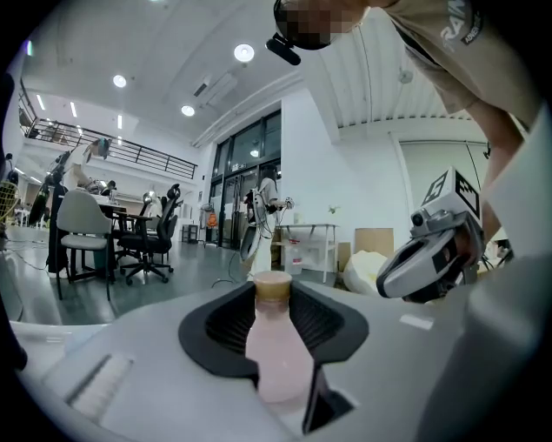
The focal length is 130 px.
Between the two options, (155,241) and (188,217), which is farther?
(188,217)

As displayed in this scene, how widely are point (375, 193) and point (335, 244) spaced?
110.4 cm

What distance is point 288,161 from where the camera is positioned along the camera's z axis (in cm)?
278.0

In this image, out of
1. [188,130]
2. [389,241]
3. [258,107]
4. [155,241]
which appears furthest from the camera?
[188,130]

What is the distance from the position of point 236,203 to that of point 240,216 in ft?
1.52

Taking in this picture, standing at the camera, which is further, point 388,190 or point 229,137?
point 229,137

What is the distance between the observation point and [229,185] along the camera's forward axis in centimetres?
442.4

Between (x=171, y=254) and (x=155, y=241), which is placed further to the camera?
(x=171, y=254)

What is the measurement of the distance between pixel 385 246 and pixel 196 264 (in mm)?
3119

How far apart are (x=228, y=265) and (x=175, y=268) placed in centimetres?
86.3

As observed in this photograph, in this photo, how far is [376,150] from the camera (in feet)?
6.06

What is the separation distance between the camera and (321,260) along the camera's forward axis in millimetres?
2040

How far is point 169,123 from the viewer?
3804 mm

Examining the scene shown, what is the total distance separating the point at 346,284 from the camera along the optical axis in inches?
55.78

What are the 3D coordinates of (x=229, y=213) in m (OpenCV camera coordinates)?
(-1.533, -0.245, 4.218)

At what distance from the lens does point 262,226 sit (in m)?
1.45

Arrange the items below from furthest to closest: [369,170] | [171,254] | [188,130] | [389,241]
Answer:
[188,130] > [171,254] > [369,170] > [389,241]

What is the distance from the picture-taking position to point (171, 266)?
5.377ft

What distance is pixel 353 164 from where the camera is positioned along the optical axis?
6.813 ft

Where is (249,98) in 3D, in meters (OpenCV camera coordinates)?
(-0.849, -4.049, 3.341)

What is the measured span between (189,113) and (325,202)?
561.2 cm

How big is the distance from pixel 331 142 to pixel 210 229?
480.9 centimetres

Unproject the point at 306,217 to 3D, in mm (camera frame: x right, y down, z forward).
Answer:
(582, -58, 2473)
